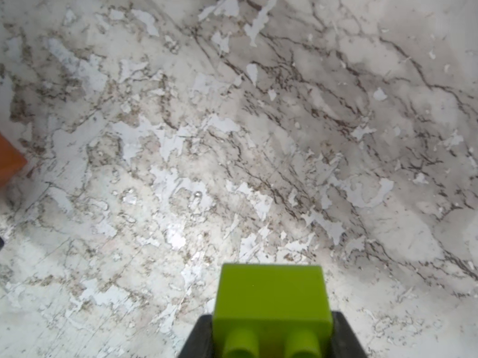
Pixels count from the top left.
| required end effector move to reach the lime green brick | Right by 0.002 meters, up by 0.018 meters and back by 0.009 meters |
